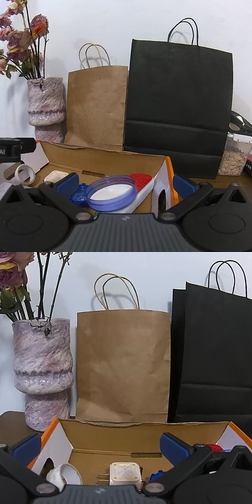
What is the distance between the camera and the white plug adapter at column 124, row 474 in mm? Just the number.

227

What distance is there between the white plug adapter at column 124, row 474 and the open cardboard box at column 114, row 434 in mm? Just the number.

89

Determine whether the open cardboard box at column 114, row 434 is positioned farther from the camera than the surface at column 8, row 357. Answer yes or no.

no

